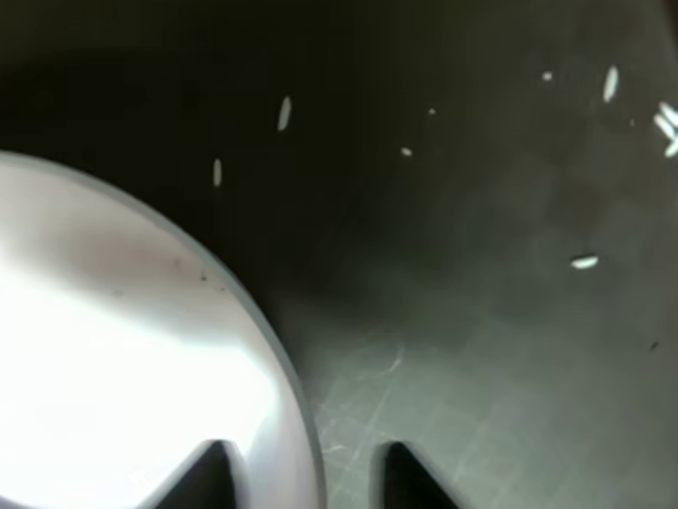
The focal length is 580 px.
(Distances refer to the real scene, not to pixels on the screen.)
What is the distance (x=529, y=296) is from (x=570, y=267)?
0.011 meters

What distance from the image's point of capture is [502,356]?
13.8cm

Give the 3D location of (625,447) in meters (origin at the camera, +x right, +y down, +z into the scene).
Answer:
(0.069, 0.047, 0.142)

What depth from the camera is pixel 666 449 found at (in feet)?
0.465

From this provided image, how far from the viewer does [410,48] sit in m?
0.127

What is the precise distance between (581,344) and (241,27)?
0.347 ft

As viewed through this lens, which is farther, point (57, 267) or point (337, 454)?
point (337, 454)

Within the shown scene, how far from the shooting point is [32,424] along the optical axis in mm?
132

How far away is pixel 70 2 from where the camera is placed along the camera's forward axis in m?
0.125

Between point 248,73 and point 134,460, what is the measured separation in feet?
0.308

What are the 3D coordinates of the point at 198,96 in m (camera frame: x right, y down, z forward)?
(-0.032, -0.035, 0.128)

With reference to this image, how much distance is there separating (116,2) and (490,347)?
0.378 ft

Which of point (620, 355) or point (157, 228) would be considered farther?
point (620, 355)

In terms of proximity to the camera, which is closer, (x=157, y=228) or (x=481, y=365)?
(x=157, y=228)

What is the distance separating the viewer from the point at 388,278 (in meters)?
0.135

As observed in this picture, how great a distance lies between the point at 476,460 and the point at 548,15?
4.05 inches

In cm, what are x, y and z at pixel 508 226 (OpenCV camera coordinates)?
(3.8, -0.6, 13.4)

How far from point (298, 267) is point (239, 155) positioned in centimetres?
2.9

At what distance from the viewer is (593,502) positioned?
14.4 cm

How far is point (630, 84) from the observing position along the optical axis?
5.07 inches

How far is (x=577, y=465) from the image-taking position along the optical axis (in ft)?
0.468
